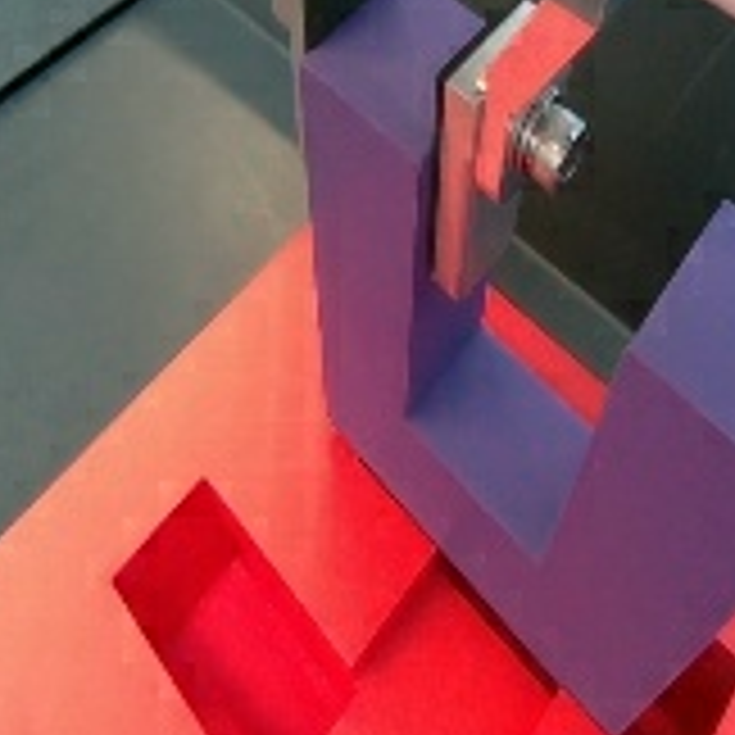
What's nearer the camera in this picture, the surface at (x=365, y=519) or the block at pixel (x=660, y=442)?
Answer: block at pixel (x=660, y=442)
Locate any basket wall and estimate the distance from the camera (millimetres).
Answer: No basket wall in this image
